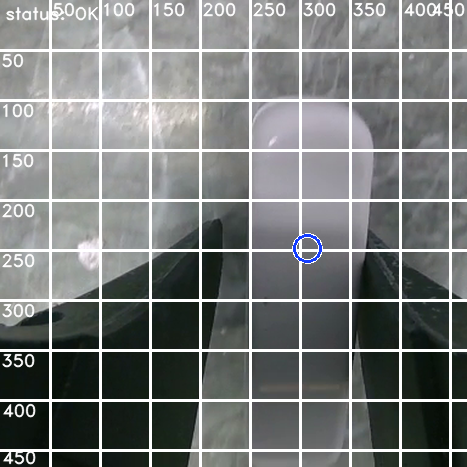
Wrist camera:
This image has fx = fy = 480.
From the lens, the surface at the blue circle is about 111 mm away.
